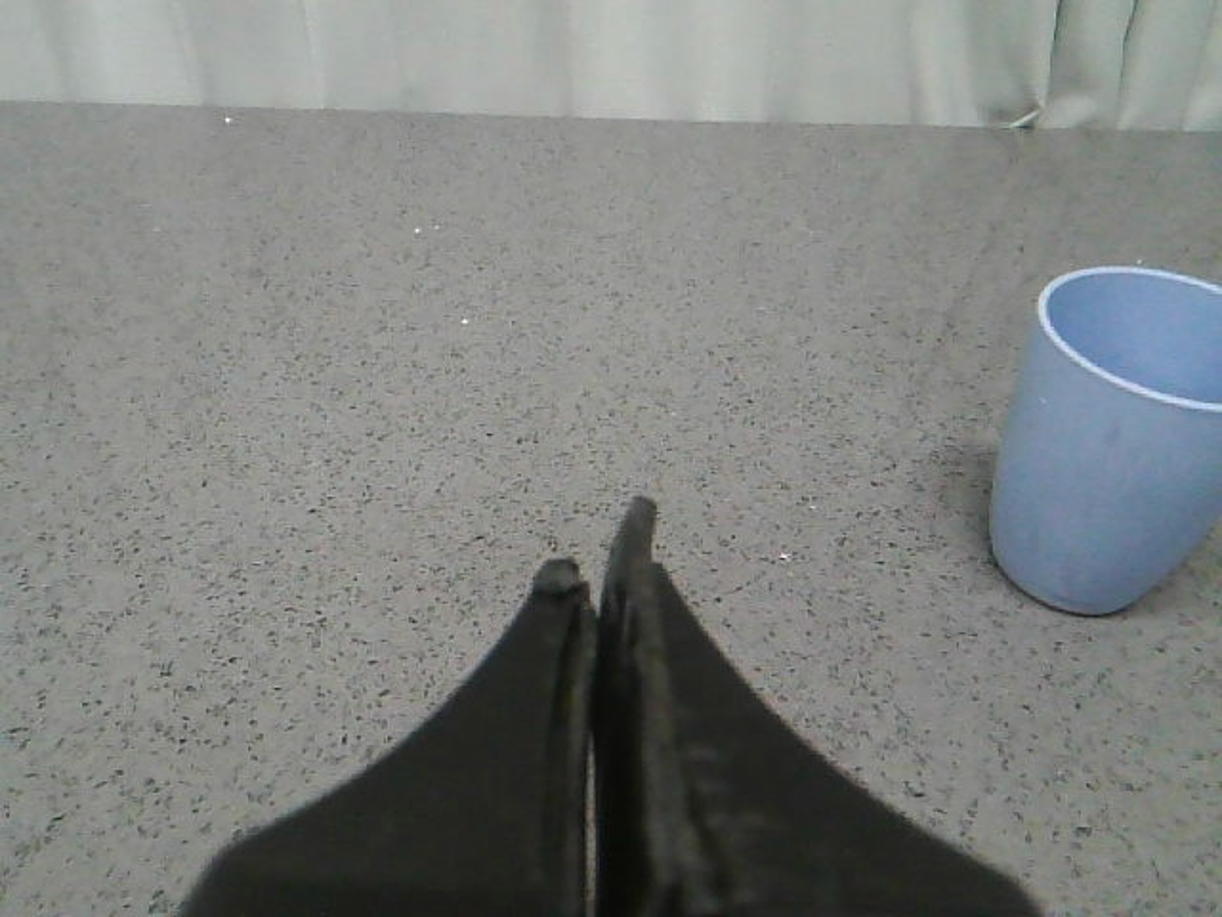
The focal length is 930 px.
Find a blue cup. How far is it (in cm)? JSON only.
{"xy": [1110, 459], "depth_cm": 28.5}
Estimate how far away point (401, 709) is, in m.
0.303
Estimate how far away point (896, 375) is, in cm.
45.2
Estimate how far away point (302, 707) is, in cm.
30.3
